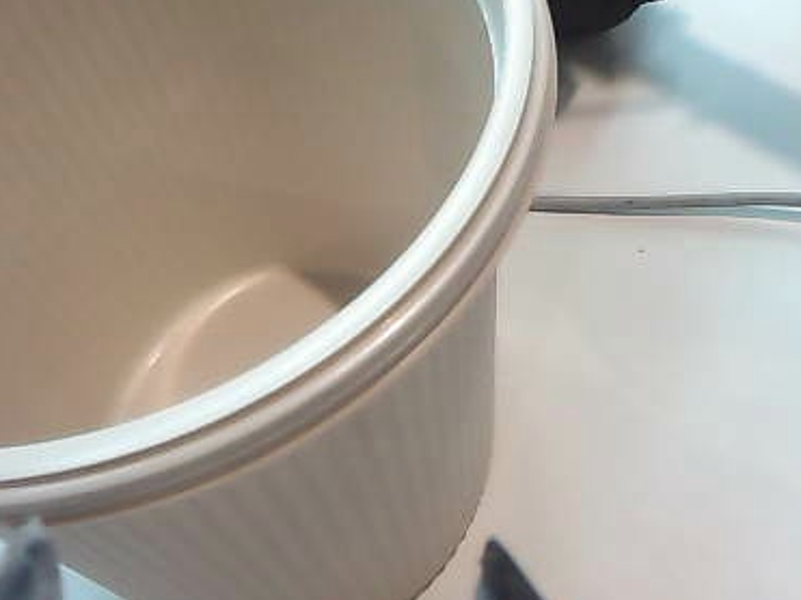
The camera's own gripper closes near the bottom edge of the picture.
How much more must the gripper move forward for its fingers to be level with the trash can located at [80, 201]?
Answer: Close to 29.9 cm.
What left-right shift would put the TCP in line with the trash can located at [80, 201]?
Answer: From here, 11.2 cm left.
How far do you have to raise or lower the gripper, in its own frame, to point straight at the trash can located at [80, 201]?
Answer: Go 13.1 cm down.
